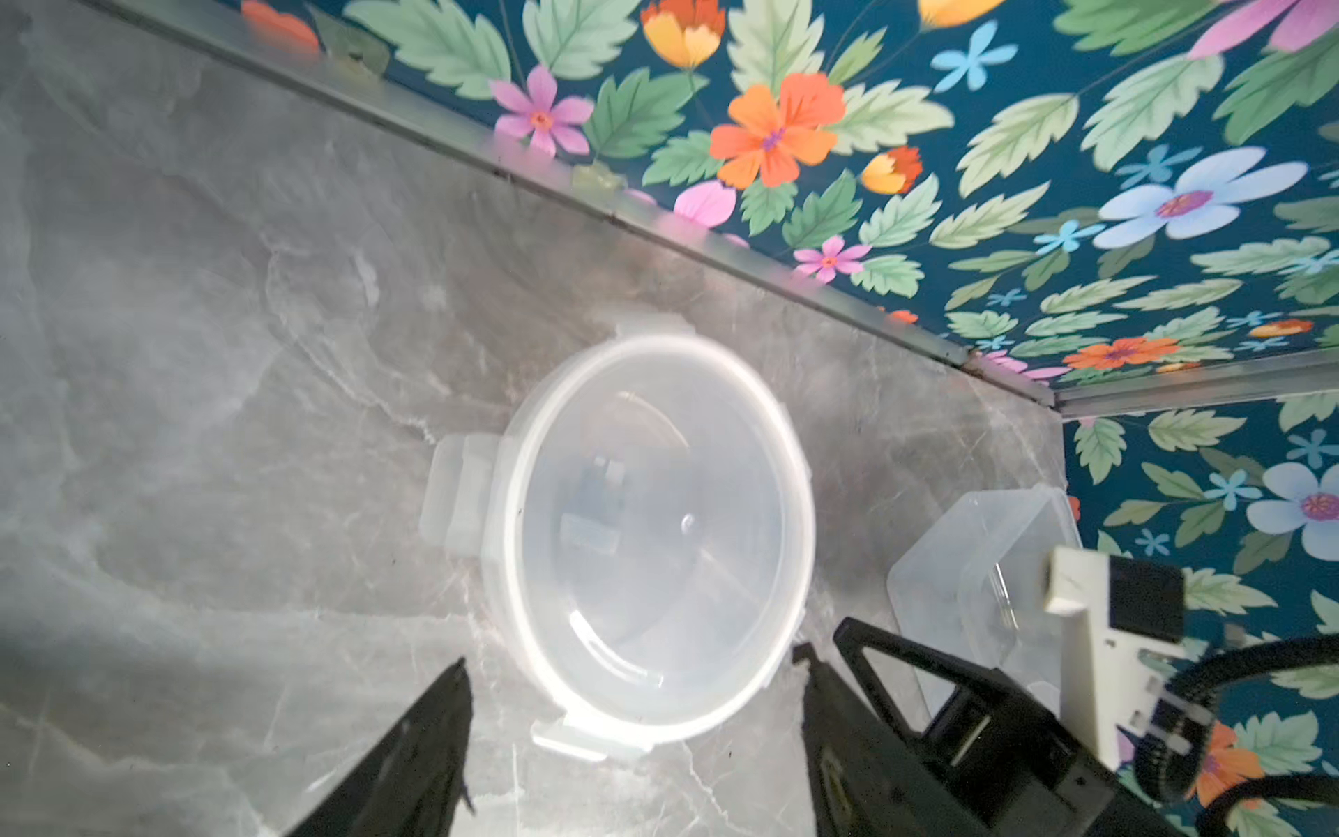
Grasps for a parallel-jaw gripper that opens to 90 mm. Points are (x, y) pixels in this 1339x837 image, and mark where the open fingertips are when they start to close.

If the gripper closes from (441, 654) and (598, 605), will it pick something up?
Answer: Yes

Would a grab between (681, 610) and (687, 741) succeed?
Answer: Yes

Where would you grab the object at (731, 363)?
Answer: [[478, 630], [606, 597]]

